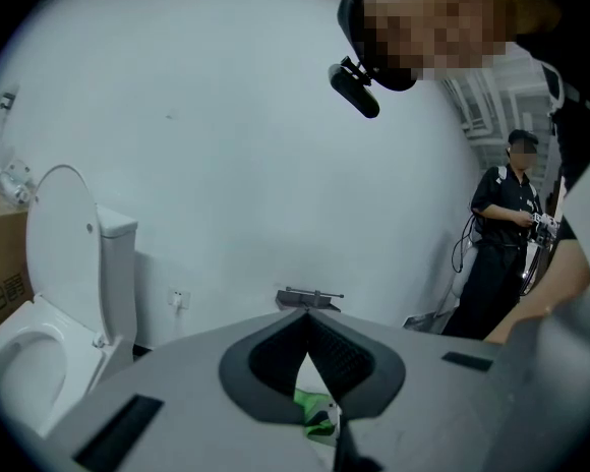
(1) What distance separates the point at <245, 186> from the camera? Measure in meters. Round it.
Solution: I'd estimate 0.51 meters.
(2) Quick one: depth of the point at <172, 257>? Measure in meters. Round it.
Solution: The camera is 0.47 meters from the point at <172, 257>.
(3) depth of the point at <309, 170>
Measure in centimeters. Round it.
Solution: The depth is 58 centimeters.
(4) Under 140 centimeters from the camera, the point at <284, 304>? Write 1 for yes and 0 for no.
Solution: 1
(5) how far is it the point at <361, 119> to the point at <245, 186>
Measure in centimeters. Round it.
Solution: About 64 centimeters.
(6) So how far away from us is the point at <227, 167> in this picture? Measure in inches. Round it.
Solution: Looks like 19 inches.
